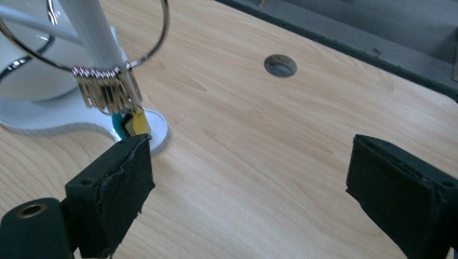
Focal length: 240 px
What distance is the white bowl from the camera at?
Approximately 21.6 centimetres
